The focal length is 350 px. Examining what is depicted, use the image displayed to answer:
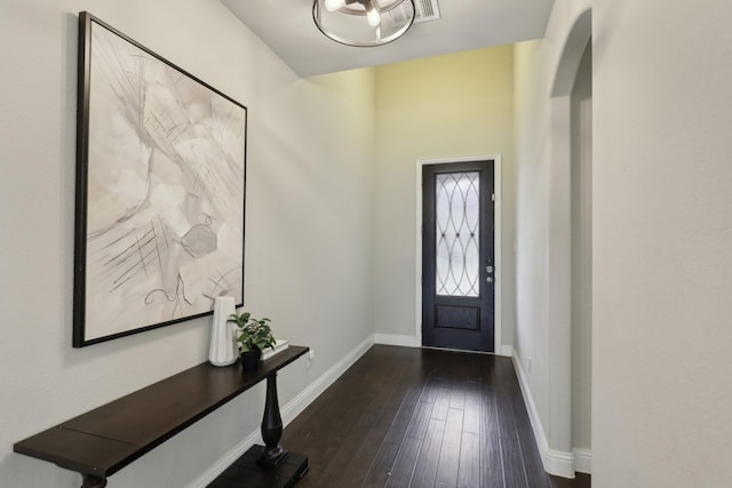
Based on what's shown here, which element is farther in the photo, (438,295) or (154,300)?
(438,295)

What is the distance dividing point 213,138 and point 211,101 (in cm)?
19

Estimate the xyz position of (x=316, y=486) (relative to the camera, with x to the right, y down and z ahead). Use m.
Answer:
(-0.27, 1.31, 1.92)

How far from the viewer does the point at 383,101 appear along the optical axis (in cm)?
457

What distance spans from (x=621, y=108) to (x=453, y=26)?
1.31 m

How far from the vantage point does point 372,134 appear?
4.52 m

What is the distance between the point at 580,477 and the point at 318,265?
225 cm

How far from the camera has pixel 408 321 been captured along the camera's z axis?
14.7 feet

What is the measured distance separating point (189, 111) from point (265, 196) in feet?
2.43

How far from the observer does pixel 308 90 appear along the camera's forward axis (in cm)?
286

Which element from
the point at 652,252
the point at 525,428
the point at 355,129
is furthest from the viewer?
the point at 355,129

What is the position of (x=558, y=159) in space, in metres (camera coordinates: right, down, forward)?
(1.08, -0.47, 1.98)

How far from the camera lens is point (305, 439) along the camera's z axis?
2.36 meters

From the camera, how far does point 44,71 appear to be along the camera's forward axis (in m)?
1.17

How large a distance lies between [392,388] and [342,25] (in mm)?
2839

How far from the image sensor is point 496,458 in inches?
85.0

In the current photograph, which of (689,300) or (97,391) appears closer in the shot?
(689,300)

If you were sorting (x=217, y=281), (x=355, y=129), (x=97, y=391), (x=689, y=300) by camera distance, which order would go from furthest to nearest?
(x=355, y=129) → (x=217, y=281) → (x=97, y=391) → (x=689, y=300)

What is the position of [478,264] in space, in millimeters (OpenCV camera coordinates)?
(1334, 244, 4199)

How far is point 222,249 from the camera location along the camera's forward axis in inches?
75.7

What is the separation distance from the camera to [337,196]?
349cm

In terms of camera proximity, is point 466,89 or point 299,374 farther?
point 466,89

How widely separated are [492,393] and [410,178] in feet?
8.48
